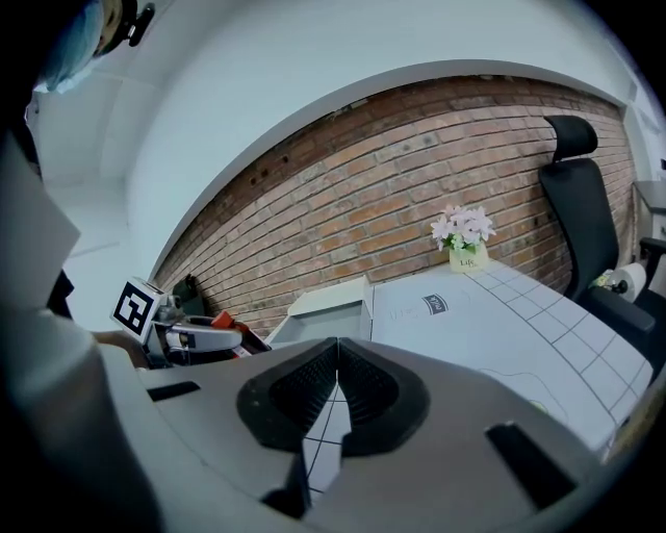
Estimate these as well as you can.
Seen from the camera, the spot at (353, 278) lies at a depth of 640 mm.
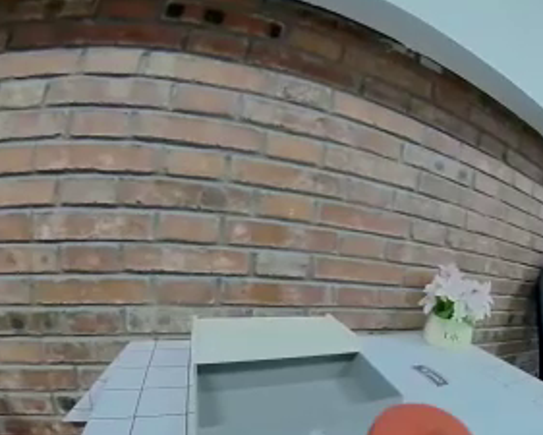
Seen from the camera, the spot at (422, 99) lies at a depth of 670 mm.
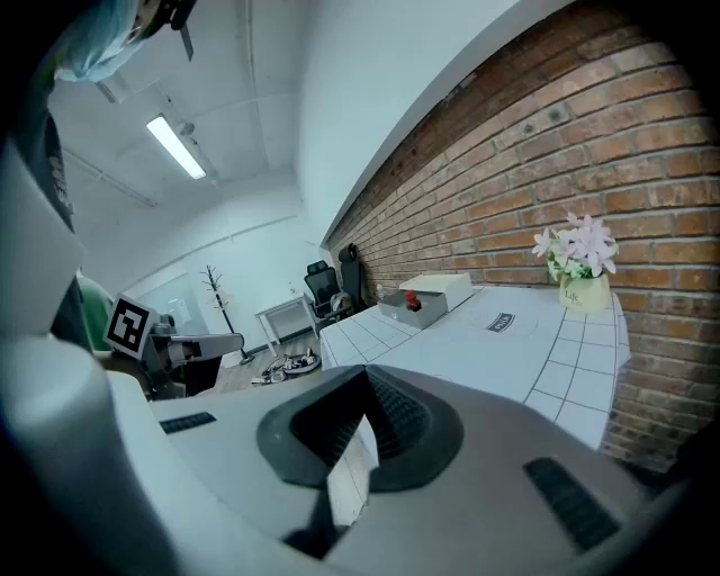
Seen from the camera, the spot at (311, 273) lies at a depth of 2725 mm.
